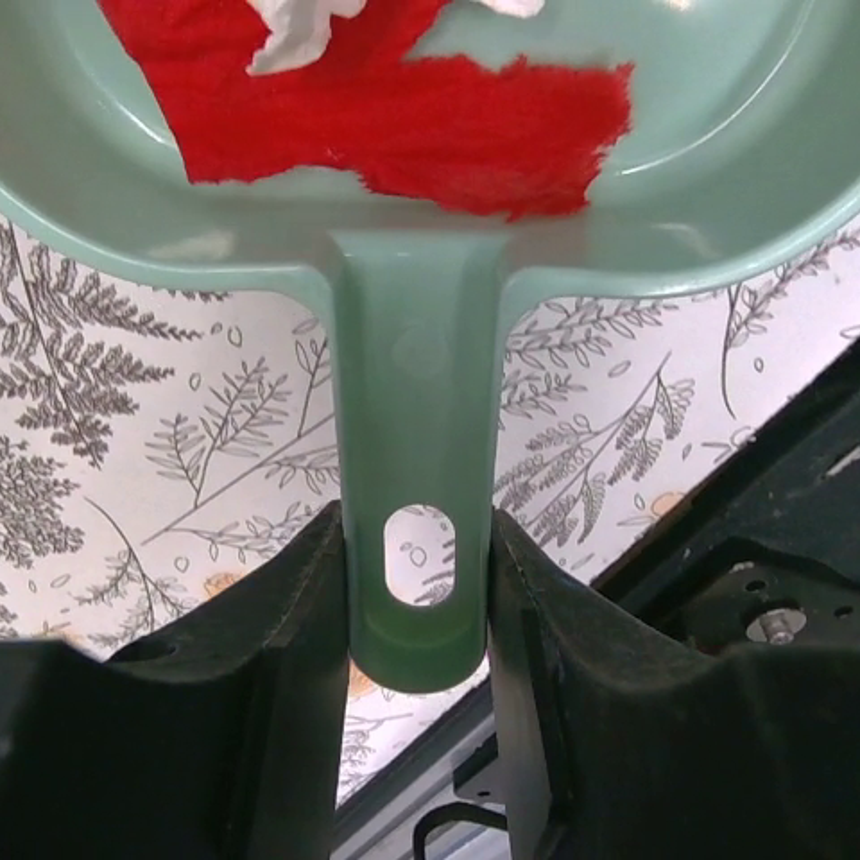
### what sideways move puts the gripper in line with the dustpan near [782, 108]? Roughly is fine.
Maybe 2 in to the right.

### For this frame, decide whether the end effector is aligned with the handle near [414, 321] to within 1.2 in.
No

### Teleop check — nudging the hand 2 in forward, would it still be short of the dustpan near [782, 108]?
No

